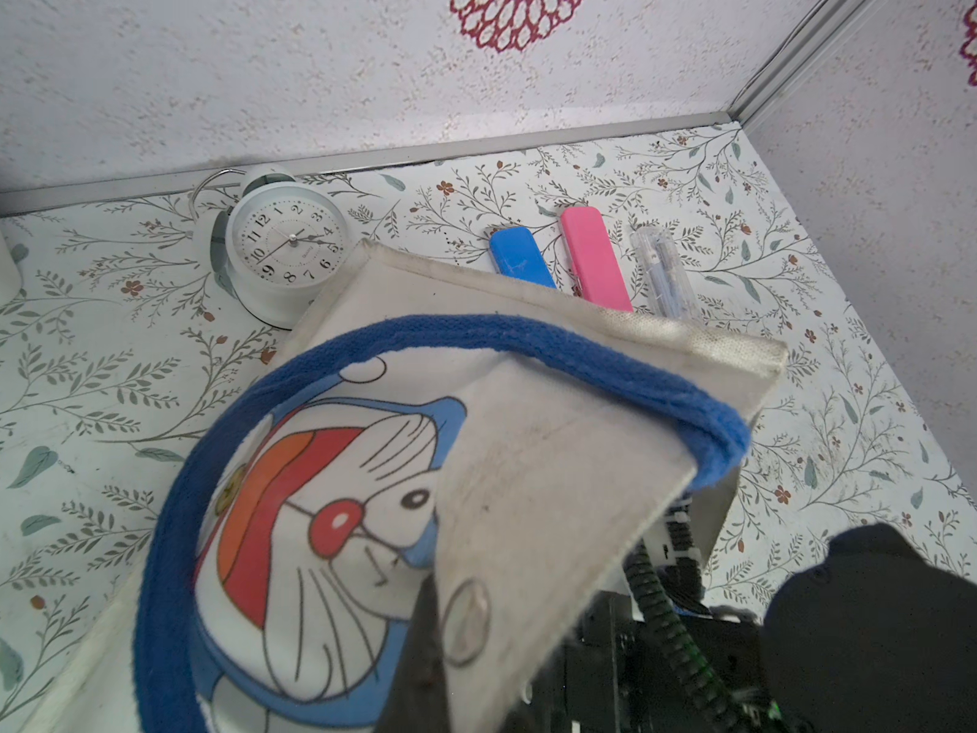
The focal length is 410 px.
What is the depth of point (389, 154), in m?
0.46
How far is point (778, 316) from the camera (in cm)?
49.7
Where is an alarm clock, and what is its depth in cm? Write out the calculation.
Location: (280, 241)
Opposite edges: (237, 297), (314, 190)
Span in pixels = √((314 - 237)² + (297 - 190)²) = 132 px
True span ≈ 10.9 cm
Distance = focal length · true span / span in pixels = 410 · 10.9 / 132 = 33.9 cm
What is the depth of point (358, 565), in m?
0.12
